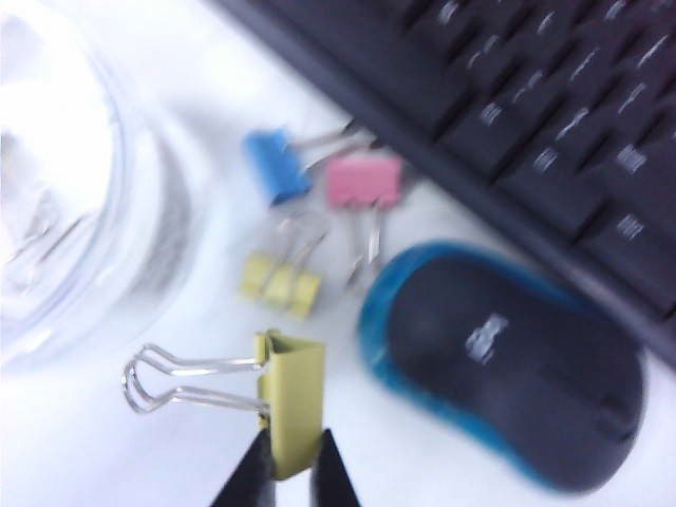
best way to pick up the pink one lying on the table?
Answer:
Pinch gently across its pink body.
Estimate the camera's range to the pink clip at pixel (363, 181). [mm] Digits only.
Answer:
171
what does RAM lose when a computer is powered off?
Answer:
Its stored data.
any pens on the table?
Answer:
No, there are no pens in view.
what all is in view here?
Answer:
Several coloured binder clips, a computer mouse, part of a black keyboard, a clear container and the dark gripper tips.
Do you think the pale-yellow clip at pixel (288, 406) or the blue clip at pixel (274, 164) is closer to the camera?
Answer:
pale-yellow clip
